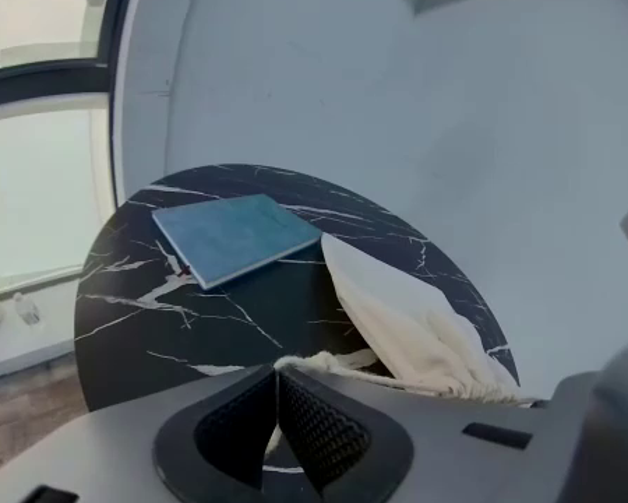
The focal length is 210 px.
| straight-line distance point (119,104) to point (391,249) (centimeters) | 70 |
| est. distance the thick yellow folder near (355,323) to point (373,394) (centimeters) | not visible |
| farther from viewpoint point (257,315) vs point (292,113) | point (292,113) |
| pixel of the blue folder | (237,236) |
